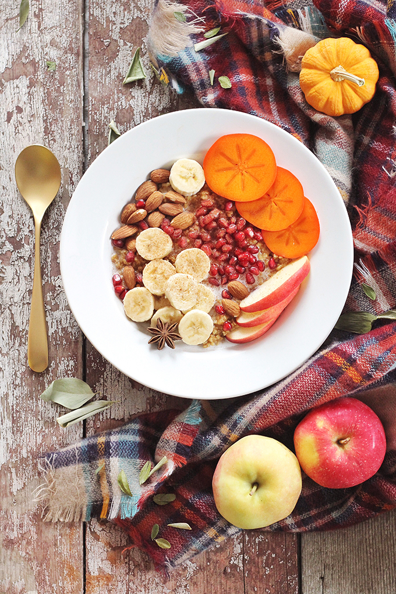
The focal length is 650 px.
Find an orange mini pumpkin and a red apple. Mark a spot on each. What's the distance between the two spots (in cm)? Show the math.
Orange mini pumpkin: at (338, 76), depth ≈ 54.0 cm
Red apple: at (340, 443), depth ≈ 54.4 cm
Difference in the image plane ≈ 30.4 cm
Depth difference = 54.4 - 54.0 = 0.4 cm
Straight-line distance = √(difference in the image plane² + depth difference²) = √(30.4² + 0.4²) = 30.4 cm
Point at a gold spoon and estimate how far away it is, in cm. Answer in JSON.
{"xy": [38, 200], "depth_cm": 57.5}
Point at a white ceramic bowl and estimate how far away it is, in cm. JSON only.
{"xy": [184, 358], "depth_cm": 55.3}
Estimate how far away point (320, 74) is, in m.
0.546
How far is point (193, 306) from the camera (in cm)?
54.8
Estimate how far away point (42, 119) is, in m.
0.586
